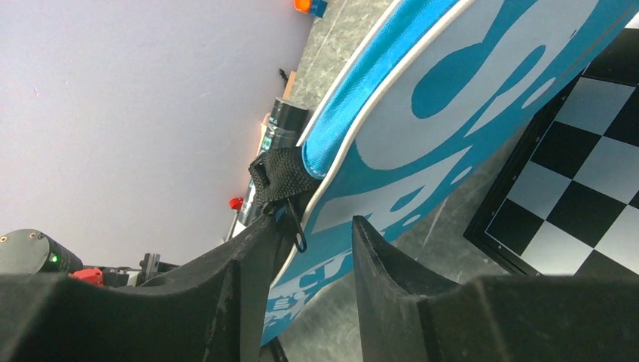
Seen from the camera, which is farther off, the spot at <162, 45> or the spot at <302, 47>? Tell me briefly.
The spot at <302, 47>, by depth.
How far is the spot at <520, 81> from me, looking through this camera? Tell me briefly.
Around 0.152 m.
Estimate the true distance between the spot at <556, 135> and the spot at <495, 88>. Tell me briefly.
About 0.152 m, straight-line.
the depth at the spot at <495, 88>? Tell me briefly.
About 0.145 m.
The spot at <445, 213> is it farther from camera than the spot at <513, 100>? Answer yes or no.
Yes
